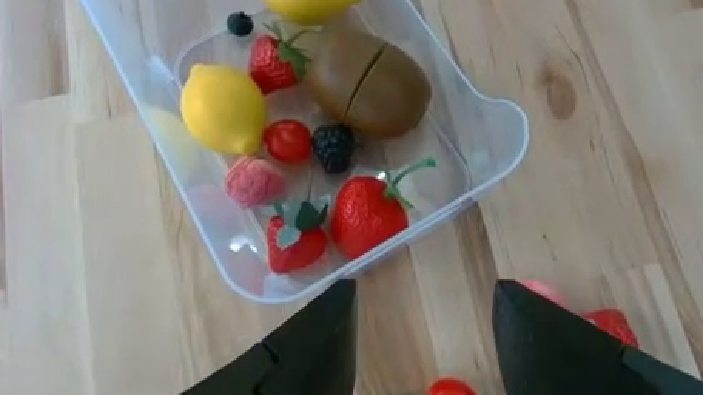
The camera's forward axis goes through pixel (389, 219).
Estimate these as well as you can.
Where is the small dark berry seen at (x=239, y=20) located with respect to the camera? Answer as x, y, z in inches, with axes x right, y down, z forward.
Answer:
[-3.5, -4.6, 11.6]
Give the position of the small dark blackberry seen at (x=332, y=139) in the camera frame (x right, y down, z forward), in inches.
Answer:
[-1.2, -1.7, 10.4]
